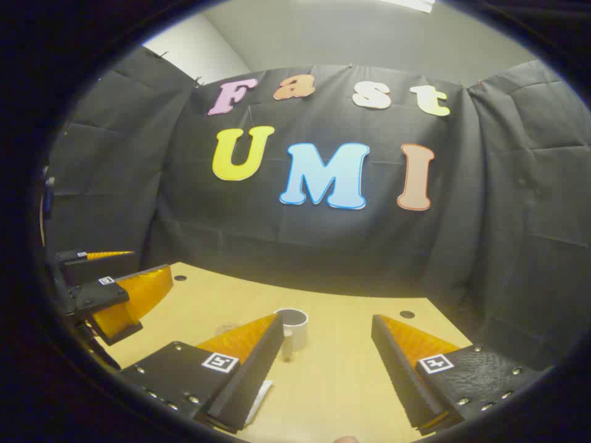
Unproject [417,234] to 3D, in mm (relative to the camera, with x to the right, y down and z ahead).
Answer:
(479, 55, 670)

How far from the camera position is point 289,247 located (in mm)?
807

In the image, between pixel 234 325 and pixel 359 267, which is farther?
pixel 359 267

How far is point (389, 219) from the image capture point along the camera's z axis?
699 millimetres

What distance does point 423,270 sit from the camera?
2.165 feet

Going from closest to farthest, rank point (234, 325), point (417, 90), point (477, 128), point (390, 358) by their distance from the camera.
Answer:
point (390, 358), point (234, 325), point (477, 128), point (417, 90)

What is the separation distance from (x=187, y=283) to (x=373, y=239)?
74.1cm

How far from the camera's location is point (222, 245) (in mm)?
887

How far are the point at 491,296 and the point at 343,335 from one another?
597 millimetres

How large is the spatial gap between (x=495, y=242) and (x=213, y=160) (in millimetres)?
1330

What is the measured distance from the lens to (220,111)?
3.066 ft

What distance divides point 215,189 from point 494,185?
1246 mm

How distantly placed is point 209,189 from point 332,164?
59.9cm

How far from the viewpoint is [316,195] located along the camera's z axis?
781 millimetres

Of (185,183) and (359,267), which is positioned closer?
(359,267)

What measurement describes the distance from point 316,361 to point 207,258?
0.773 metres

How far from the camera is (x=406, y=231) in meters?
0.683

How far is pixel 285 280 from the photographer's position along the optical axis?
2.657 ft

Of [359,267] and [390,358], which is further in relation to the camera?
[359,267]

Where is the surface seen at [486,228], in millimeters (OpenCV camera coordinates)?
(746, 26, 509)

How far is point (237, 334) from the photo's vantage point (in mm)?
103

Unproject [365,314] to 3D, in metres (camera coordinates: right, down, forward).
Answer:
(0.198, 0.316, 0.502)

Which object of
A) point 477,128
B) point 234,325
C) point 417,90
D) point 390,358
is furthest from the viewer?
point 417,90
